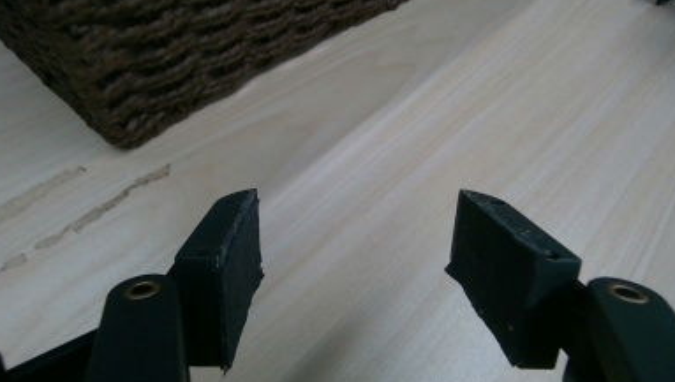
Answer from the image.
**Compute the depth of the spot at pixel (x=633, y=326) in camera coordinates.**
59 millimeters

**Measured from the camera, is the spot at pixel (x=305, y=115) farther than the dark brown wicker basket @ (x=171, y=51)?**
yes

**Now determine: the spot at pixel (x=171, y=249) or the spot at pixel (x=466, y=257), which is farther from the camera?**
the spot at pixel (x=171, y=249)

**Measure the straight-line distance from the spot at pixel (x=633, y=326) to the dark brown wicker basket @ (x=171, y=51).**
171 millimeters

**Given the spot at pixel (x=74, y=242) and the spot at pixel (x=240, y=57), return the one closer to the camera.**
the spot at pixel (x=74, y=242)

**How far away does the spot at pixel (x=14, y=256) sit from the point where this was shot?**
146 millimeters

